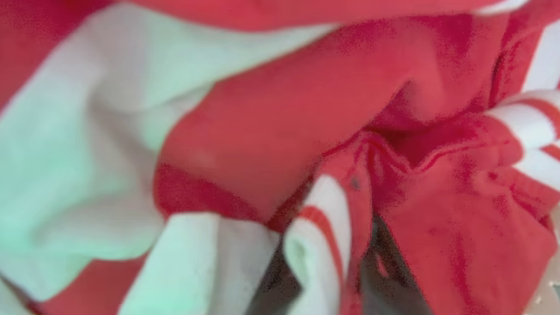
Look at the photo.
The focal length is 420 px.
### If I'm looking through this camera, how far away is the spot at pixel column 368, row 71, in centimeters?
~8.5 cm.

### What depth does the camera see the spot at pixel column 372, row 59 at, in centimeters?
~8.5 cm.

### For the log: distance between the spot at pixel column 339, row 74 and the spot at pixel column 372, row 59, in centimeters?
~0.7 cm.

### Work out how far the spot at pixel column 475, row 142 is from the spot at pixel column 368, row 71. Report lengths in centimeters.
~3.4 cm.

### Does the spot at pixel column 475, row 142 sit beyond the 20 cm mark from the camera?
No.

